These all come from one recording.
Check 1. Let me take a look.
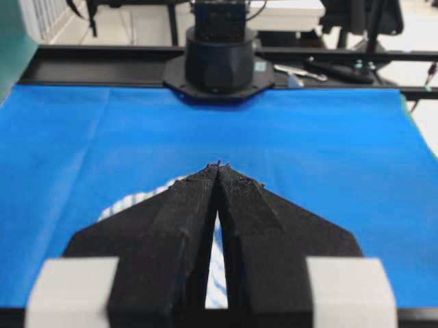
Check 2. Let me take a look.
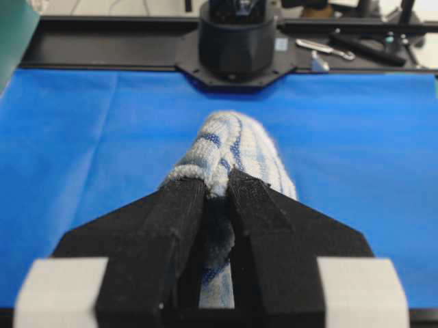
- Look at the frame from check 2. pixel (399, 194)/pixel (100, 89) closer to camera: pixel (399, 194)
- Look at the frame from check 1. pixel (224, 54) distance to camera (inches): 30.0
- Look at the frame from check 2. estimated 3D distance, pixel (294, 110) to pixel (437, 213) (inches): 9.9
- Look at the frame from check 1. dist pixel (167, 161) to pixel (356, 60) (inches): 22.2
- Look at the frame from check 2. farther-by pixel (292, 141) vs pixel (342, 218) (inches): 4.0
